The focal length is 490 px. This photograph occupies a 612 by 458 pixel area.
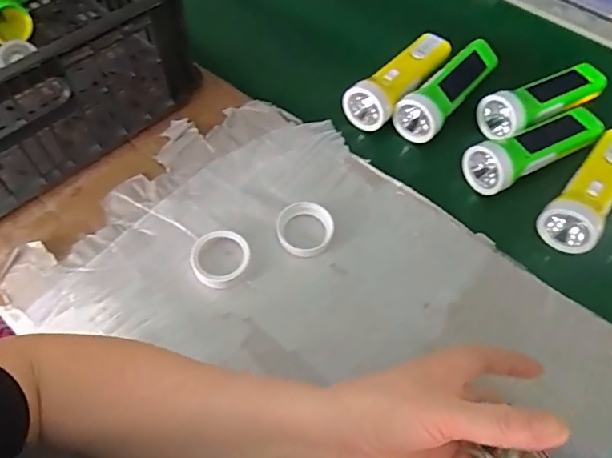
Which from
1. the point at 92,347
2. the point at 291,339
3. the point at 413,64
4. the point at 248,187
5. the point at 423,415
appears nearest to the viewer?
the point at 423,415

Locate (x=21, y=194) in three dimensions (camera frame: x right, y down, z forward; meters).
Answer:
(-0.270, -0.033, 0.467)

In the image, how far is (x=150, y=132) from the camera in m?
0.527

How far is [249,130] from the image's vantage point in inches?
21.08

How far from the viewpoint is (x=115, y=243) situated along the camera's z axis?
45.8cm

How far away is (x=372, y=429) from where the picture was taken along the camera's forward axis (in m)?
0.271

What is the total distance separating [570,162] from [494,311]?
0.196 metres

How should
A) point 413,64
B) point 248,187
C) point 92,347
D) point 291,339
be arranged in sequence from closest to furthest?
point 92,347 < point 291,339 < point 248,187 < point 413,64

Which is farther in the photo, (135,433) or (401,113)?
(401,113)

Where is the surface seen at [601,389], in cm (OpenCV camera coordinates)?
(24.2, 13.1, 40.4)

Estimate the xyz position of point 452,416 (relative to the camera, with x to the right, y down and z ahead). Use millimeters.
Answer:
(79, 101, 265)

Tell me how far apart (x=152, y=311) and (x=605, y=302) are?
0.456m

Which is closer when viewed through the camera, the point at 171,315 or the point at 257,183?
the point at 171,315

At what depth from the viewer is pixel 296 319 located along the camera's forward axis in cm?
43.1

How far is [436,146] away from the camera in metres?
0.557

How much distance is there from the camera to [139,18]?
1.422ft

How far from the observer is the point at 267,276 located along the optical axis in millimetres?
451

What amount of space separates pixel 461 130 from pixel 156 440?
429mm

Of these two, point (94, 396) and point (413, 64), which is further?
point (413, 64)

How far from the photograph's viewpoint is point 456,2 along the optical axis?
0.800m

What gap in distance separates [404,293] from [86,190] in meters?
0.325

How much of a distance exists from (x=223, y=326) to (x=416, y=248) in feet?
0.618

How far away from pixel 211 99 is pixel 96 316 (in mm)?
268
